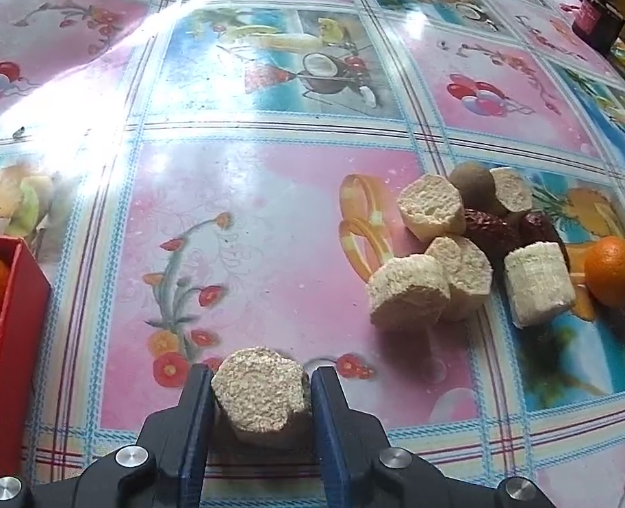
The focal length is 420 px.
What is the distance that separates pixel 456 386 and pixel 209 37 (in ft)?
0.752

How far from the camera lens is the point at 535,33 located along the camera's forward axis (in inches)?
13.24

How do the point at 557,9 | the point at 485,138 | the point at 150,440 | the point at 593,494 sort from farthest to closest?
the point at 557,9 → the point at 485,138 → the point at 593,494 → the point at 150,440

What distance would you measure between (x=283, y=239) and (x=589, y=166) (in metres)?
0.210

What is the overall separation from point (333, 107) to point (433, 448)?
16.0cm

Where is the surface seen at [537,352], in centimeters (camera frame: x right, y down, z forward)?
(9.2, 3.8, 15.0)

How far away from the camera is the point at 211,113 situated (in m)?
0.190

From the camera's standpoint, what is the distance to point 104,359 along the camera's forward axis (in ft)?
0.402

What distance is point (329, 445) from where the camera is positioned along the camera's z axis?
0.284 feet

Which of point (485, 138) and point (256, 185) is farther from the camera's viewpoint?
point (485, 138)

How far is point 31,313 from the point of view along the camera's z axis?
4.47 inches

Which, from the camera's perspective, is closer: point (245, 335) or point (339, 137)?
point (245, 335)

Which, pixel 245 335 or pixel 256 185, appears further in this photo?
pixel 256 185

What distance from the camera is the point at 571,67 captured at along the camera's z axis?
1.024 ft

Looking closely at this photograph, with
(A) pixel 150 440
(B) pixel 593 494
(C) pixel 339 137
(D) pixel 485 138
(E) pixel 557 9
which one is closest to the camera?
(A) pixel 150 440

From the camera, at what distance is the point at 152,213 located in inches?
6.11

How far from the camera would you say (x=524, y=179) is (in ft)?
0.667

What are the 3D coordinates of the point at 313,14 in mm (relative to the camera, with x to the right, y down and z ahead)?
(5, -168, 262)

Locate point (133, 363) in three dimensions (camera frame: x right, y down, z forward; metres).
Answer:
(-0.057, 0.035, 0.124)

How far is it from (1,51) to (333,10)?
226 millimetres

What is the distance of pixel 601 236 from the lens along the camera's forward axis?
0.194 m

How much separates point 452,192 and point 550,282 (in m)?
0.050
